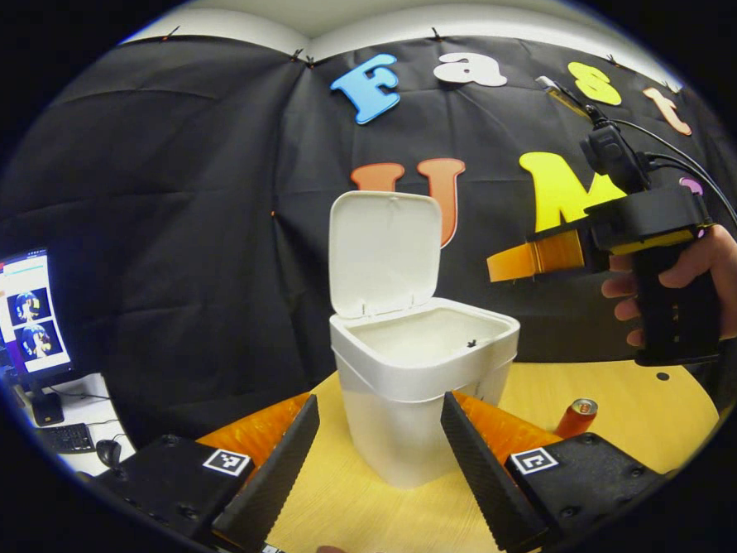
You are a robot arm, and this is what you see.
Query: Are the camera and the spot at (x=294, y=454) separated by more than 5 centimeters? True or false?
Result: true
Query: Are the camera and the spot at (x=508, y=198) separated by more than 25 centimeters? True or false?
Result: true
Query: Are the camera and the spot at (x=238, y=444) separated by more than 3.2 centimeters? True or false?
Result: true
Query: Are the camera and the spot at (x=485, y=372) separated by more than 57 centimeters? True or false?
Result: false
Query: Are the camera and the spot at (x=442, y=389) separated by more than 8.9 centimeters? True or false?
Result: true
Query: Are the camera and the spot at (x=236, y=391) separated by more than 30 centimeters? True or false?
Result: true
